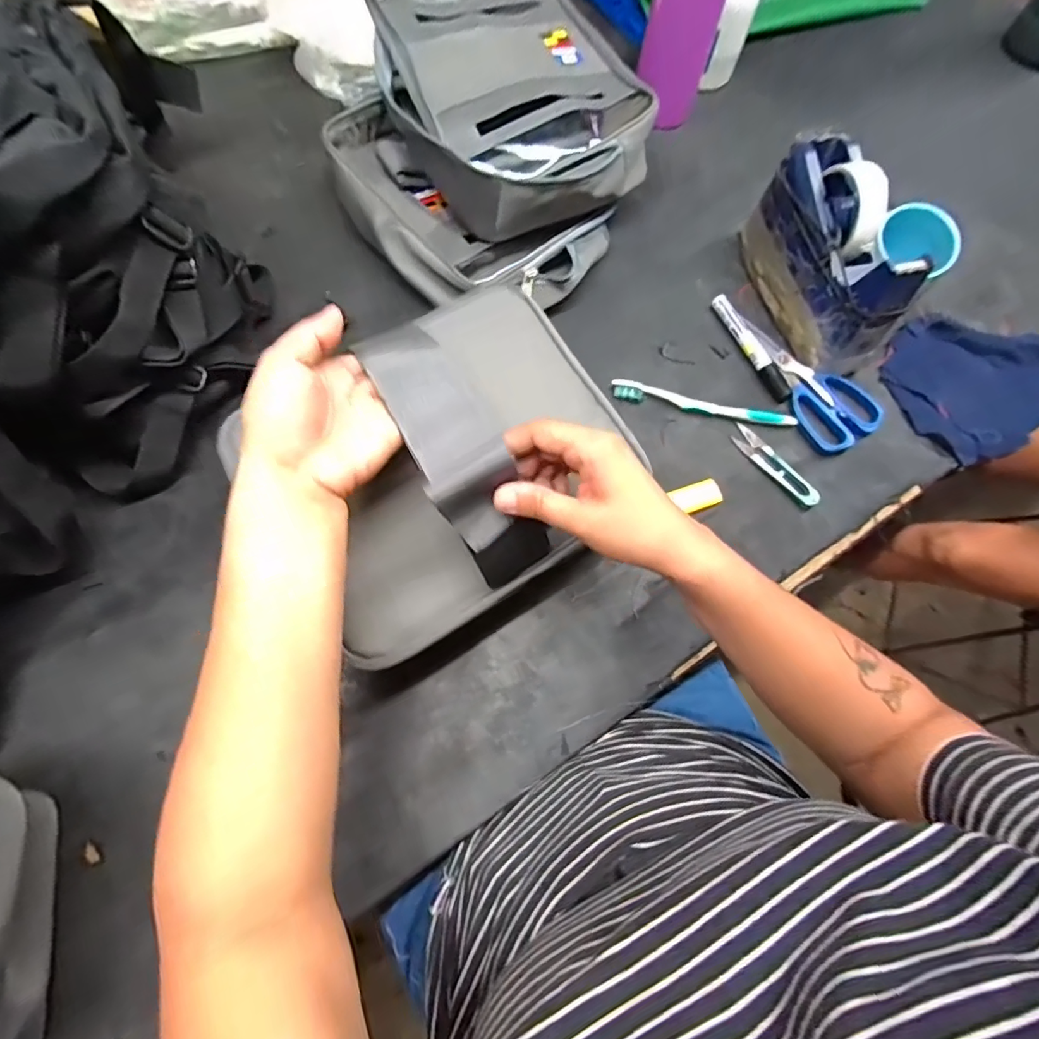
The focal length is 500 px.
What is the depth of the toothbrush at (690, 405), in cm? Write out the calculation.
Edge pixels: (610, 387), (796, 421)
True size across the line of sight: about 18.6 cm
Size in pixels = sqrt((796 - 610)^2 + (421 - 387)^2) = 189 px
Depth = focal length * true size / size in pixels = 500 * 18.6 / 189 = 49.2 cm
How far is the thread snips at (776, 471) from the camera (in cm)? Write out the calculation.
Edge pixels: (736, 426), (819, 502)
True size across the line of sight: about 10.7 cm
Size in pixels = sqrt((819 - 736)^2 + (502 - 426)^2) = 113 px
Depth = focal length * true size / size in pixels = 500 * 10.7 / 113 = 47.3 cm
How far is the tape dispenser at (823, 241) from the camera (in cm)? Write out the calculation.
Edge pixels: (782, 159), (880, 353)
True size across the line of sight: about 21.4 cm
Size in pixels = sqrt((880 - 782)^2 + (353 - 159)^2) = 217 px
Depth = focal length * true size / size in pixels = 500 * 21.4 / 217 = 49.3 cm
